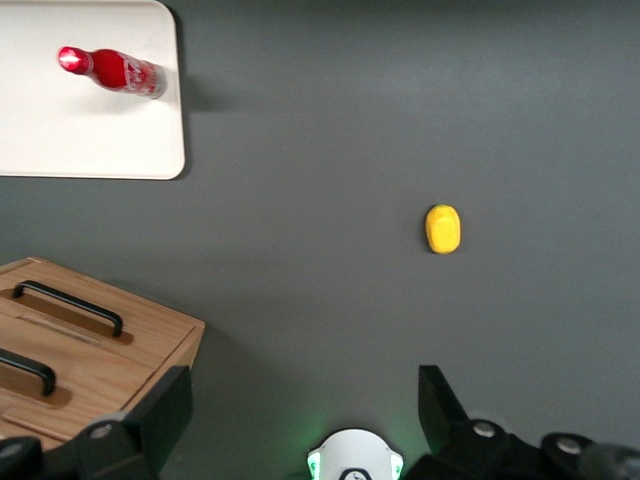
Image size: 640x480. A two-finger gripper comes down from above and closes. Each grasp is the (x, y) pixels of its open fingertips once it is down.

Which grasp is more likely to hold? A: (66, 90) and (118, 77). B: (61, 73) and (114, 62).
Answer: B

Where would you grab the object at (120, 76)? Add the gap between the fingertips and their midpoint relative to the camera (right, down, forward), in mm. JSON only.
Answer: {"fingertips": [[85, 36], [98, 90]], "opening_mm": 60, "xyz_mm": [-277, -210, 455]}

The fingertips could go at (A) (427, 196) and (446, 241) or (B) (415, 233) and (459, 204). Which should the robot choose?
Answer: B

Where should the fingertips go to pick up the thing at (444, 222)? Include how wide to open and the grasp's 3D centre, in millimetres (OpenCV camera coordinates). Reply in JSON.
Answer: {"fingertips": [[419, 228], [461, 225]], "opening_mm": 69, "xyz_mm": [188, -22, 626]}

